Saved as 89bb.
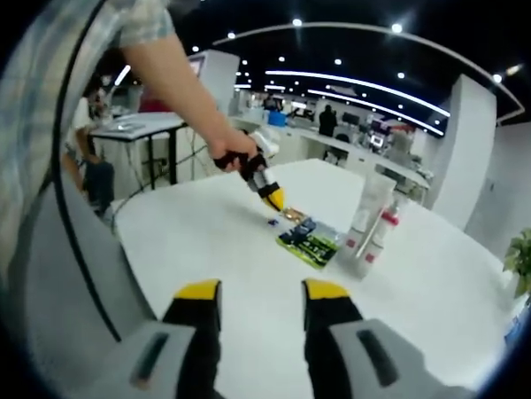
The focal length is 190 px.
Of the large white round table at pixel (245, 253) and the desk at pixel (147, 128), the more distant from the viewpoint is the desk.
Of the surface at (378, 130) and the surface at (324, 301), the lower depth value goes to the surface at (324, 301).
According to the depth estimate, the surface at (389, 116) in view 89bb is 441 cm from the camera.
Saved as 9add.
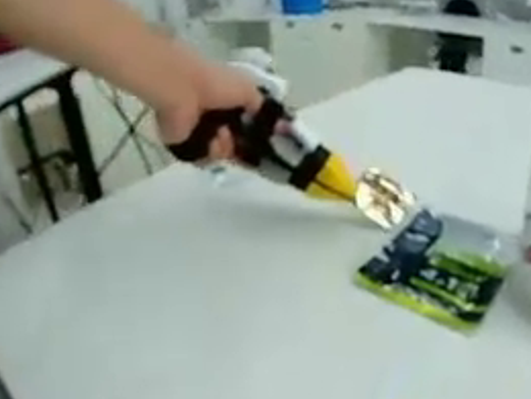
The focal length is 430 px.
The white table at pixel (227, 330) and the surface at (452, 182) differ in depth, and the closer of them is the white table at pixel (227, 330).
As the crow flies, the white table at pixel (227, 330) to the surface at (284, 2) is 316 cm.
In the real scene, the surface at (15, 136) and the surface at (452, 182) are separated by 182 cm, point to point.
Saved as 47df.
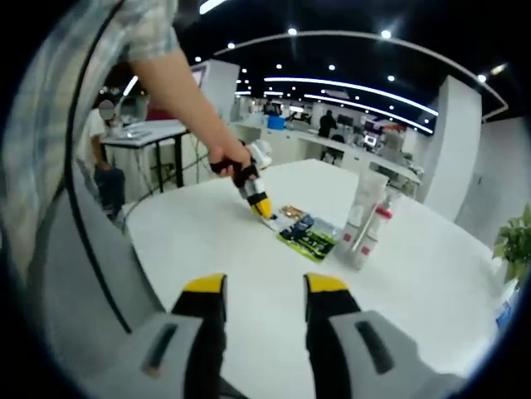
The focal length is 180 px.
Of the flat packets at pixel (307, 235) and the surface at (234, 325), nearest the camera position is the surface at (234, 325).
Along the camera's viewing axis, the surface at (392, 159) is 269 cm out.
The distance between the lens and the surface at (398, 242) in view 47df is 39 cm.
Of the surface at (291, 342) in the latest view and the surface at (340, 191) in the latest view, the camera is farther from the surface at (340, 191) in the latest view.
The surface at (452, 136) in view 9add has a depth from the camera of 63 cm.
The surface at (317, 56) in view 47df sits 294 cm from the camera.
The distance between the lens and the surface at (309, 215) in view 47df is 47 cm.
